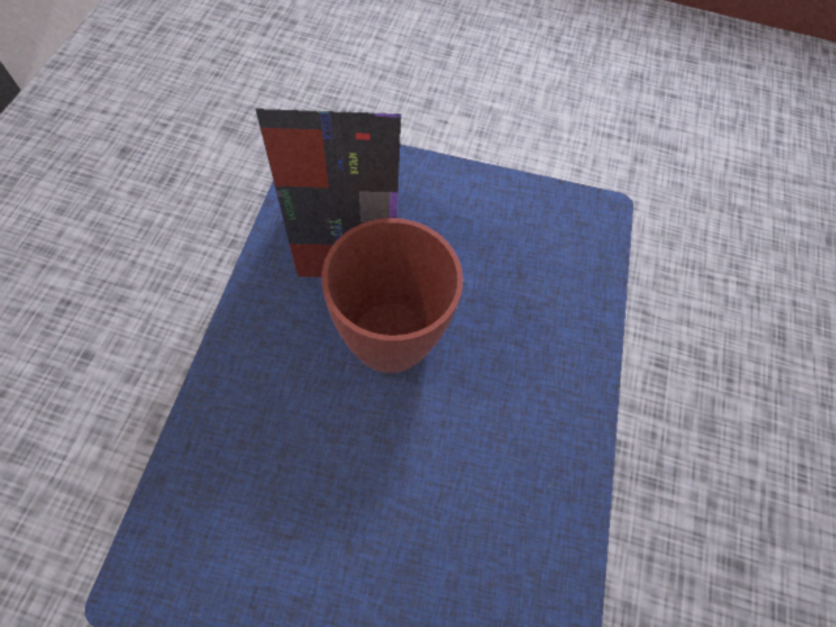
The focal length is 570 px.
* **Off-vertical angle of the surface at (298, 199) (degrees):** 0
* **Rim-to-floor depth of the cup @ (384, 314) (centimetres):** 9
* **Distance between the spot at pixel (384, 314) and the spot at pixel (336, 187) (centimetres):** 12
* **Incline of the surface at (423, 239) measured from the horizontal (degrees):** 87
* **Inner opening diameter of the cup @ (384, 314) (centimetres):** 8
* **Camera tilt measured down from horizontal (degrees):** 63
